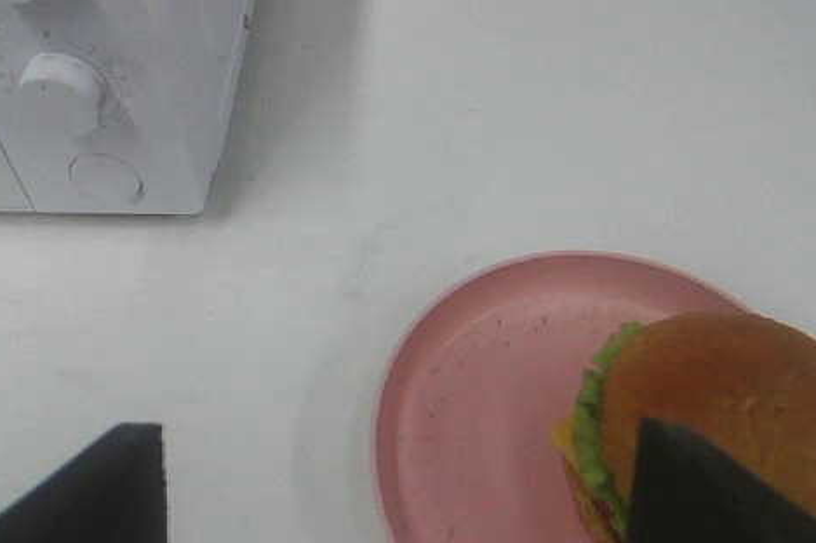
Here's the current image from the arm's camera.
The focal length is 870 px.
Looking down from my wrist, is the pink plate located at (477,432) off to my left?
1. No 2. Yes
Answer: 1.
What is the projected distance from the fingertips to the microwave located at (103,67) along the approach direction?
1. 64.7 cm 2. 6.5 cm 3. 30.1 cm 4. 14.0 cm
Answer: 3.
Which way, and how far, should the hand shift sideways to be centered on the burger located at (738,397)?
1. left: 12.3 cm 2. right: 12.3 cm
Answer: 2.
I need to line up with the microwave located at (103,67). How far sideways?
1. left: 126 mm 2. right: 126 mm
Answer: 1.
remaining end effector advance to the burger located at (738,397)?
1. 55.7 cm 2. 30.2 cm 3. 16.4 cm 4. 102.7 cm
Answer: 3.
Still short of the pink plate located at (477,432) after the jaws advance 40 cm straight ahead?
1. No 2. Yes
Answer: 1.
